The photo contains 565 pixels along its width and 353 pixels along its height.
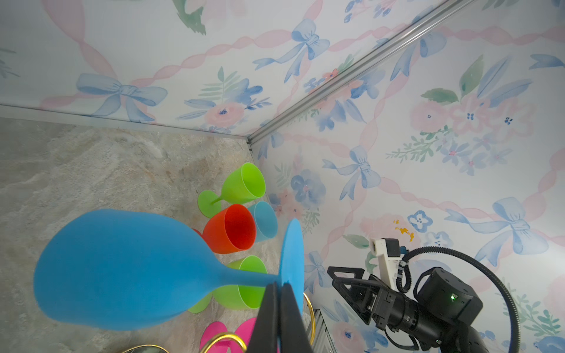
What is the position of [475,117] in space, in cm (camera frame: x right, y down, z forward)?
(53.1, -15.8, 53.4)

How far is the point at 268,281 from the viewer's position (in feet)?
0.339

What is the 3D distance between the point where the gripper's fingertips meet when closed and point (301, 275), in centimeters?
3.8

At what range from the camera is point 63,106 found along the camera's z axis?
348mm

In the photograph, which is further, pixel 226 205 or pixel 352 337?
pixel 352 337

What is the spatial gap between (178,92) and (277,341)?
49.3cm

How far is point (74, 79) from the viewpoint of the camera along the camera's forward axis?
1.037ft

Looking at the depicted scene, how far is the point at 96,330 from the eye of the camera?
0.951 feet

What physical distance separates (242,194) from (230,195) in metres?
0.038

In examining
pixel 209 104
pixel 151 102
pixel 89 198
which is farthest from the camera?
pixel 209 104

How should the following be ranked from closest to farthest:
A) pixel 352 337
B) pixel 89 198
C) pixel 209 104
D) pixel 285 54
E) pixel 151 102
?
pixel 89 198 < pixel 151 102 < pixel 285 54 < pixel 209 104 < pixel 352 337

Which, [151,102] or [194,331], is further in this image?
[151,102]

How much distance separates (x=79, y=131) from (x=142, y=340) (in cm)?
35.8

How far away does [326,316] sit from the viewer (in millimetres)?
790

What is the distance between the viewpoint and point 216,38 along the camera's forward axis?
0.357 meters

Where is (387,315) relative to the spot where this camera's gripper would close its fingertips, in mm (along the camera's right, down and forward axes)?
(185, 165, 240)

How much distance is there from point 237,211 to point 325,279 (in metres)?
0.549

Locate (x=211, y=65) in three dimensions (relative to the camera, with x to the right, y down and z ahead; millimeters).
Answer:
(-139, -221, 407)

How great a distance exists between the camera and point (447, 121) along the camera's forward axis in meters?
0.561

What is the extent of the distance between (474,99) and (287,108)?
0.540m

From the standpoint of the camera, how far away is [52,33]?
0.828ft

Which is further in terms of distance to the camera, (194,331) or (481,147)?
(481,147)

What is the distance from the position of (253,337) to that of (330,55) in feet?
2.063

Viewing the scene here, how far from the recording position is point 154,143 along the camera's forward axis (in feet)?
1.521

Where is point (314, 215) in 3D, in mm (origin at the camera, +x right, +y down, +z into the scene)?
(138, 131, 770)

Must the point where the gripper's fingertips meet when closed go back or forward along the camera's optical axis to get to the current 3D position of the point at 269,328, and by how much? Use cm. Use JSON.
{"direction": "back", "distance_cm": 2.9}

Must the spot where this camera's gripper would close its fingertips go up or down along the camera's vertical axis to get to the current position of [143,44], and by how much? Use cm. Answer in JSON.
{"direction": "up", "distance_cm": 25.1}
